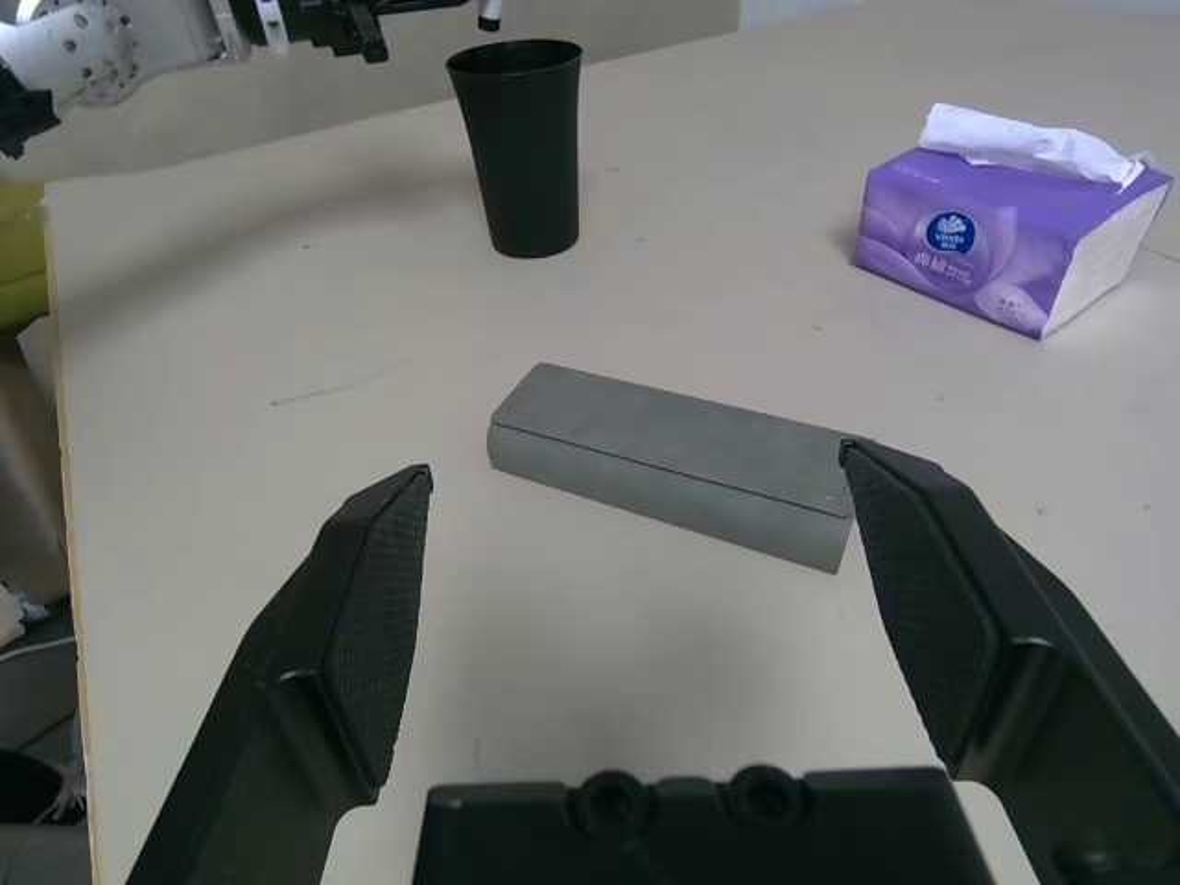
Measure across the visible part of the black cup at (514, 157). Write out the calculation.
Physical size ≈ 13.1 cm
Edges: (514, 41), (514, 255)
Size in the image = 255 - 41 = 214 px
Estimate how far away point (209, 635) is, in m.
0.275
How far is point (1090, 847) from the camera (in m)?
0.072
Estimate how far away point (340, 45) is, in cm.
39.0
